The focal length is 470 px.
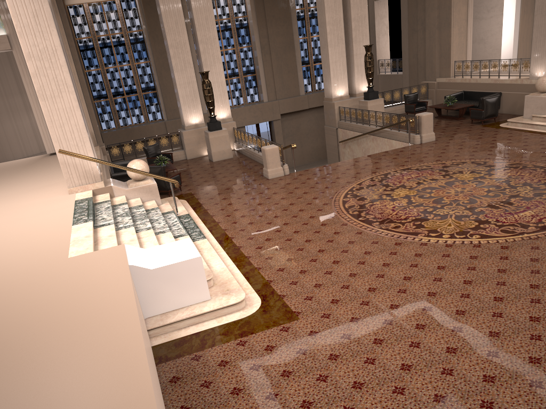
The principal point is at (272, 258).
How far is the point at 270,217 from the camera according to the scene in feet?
32.2

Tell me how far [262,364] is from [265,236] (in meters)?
3.92

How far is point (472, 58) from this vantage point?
24.6 m

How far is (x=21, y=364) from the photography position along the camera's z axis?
13.7 ft

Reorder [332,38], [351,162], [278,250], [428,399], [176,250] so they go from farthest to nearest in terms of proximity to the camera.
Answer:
[332,38]
[351,162]
[278,250]
[176,250]
[428,399]

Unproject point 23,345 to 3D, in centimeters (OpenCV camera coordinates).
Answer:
(-238, 83, 447)

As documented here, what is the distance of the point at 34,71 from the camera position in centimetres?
902

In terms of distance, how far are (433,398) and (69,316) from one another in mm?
3725

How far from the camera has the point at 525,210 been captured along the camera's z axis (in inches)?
325

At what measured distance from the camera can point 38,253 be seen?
269 inches

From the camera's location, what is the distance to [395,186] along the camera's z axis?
10508 mm

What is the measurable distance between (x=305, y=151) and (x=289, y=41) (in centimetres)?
563

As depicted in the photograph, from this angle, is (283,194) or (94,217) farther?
(283,194)

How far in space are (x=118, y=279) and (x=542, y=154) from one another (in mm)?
10291

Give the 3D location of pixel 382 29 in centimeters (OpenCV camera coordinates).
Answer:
(530, -1109, 2273)

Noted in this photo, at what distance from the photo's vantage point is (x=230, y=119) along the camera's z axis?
55.7 ft

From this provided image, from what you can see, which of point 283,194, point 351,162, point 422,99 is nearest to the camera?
point 283,194

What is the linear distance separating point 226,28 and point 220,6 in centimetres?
98

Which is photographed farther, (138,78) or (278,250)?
(138,78)

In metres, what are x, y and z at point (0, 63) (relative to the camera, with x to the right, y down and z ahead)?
(-11.71, -8.39, 20.16)

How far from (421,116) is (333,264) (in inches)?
327

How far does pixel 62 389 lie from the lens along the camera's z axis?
12.3 ft
